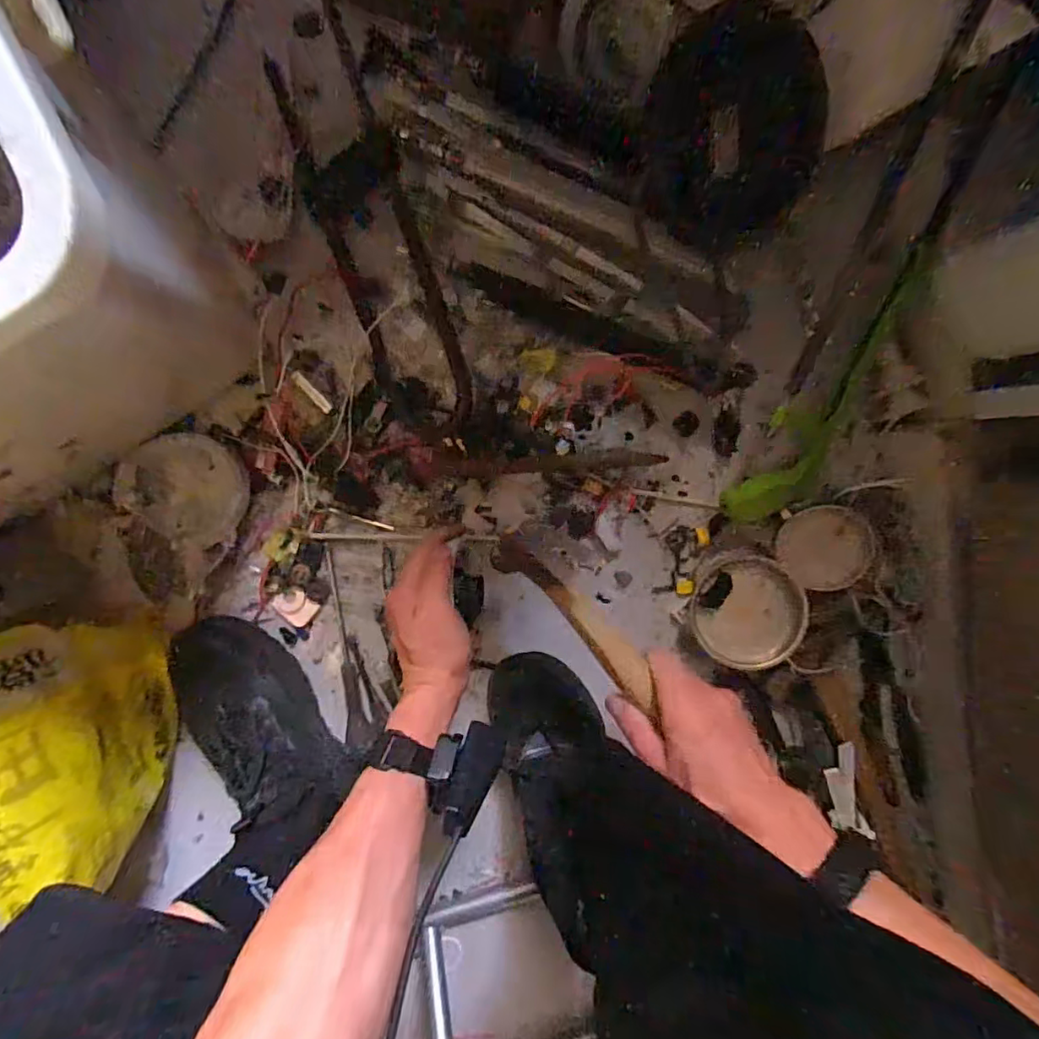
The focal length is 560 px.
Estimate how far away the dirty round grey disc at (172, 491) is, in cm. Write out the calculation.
Edge pixels: (111, 491), (250, 491)
Physical span ~ 12.3 cm
Apparent span = 250 - 111 = 139 px
Depth = focal length * physical span / apparent span = 560 * 12.3 / 139 = 49.6 cm
